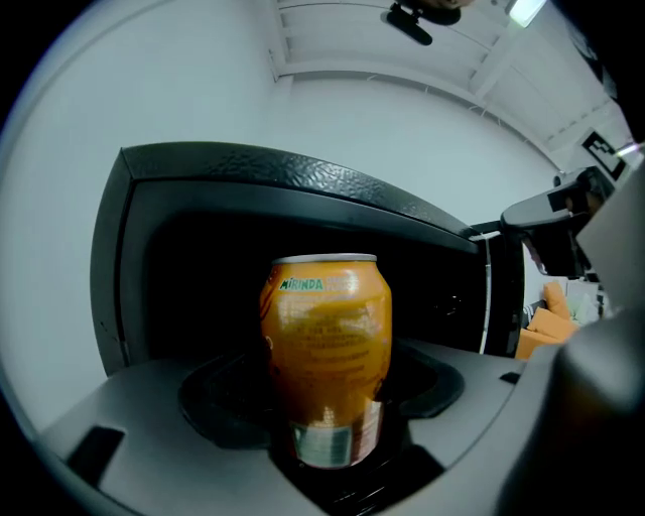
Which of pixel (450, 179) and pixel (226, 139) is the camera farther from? pixel (450, 179)
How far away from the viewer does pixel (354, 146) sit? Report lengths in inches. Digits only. 34.1
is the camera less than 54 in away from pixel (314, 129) Yes.
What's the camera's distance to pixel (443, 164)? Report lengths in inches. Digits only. 32.7
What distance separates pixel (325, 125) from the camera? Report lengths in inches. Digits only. 34.6
